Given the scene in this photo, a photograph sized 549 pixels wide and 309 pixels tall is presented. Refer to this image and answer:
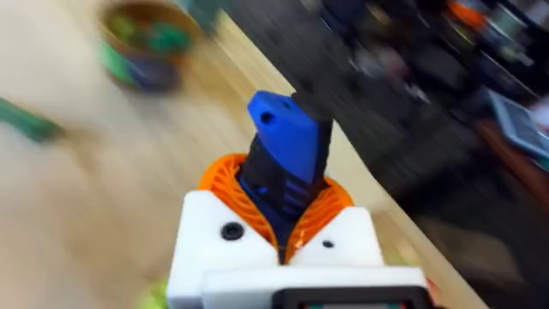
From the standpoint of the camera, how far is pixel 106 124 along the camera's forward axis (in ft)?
1.415

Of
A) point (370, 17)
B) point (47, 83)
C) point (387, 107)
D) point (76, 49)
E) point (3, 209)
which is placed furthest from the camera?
point (387, 107)

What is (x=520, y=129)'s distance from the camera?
47.18 inches

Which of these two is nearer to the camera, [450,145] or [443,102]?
[450,145]

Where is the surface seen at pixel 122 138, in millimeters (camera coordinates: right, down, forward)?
(-212, -15, 427)

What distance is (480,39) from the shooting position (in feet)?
8.495

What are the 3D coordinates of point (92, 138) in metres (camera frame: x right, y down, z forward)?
(-0.243, -0.015, 0.409)

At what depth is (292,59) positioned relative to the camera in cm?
226.8

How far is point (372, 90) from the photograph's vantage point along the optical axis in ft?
8.205

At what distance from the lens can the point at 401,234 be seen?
536 millimetres

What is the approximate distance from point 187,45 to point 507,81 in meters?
2.933

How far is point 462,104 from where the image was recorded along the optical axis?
284.6cm

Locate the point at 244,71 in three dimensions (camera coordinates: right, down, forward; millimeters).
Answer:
(-68, -156, 628)

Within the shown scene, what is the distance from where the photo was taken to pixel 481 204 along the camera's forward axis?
7.282 ft

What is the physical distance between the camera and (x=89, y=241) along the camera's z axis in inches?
13.11

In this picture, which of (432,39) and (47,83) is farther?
(432,39)

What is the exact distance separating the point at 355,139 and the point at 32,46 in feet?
5.906

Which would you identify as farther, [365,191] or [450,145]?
[450,145]

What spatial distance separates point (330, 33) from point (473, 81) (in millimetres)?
1307

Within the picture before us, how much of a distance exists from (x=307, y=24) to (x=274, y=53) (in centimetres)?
69.4

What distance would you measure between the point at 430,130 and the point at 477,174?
1.343m

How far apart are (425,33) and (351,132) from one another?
2.683 feet

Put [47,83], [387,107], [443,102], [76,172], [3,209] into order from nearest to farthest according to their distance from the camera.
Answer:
[3,209] < [76,172] < [47,83] < [387,107] < [443,102]
